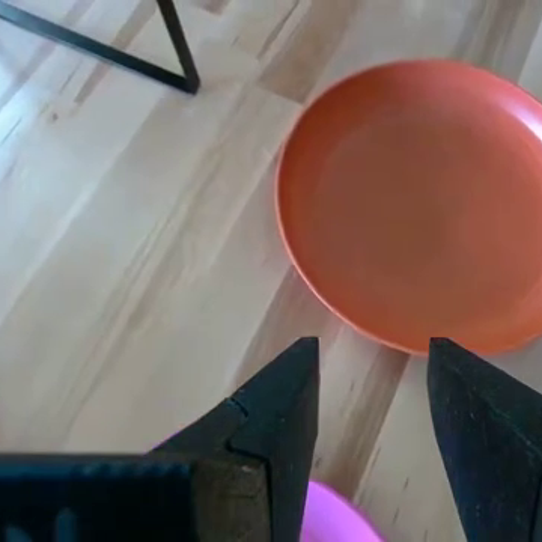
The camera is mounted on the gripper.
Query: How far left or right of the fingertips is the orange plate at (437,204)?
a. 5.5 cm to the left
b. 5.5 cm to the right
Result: b.
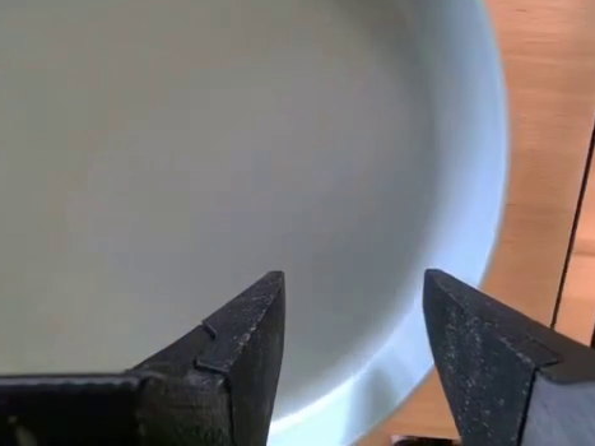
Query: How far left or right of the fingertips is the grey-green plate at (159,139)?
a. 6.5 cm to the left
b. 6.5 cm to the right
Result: a.
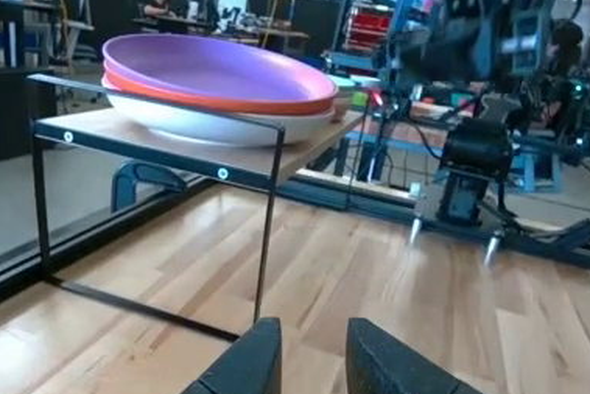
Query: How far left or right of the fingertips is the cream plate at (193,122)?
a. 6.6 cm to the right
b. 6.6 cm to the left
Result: b.
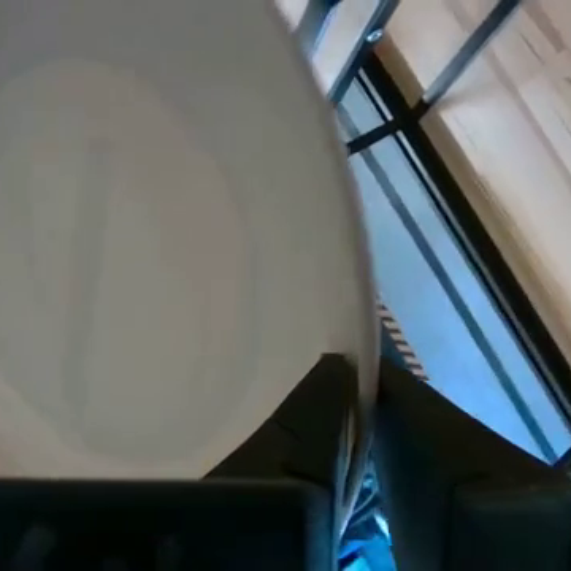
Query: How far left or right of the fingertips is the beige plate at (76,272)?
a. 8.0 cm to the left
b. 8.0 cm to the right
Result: a.
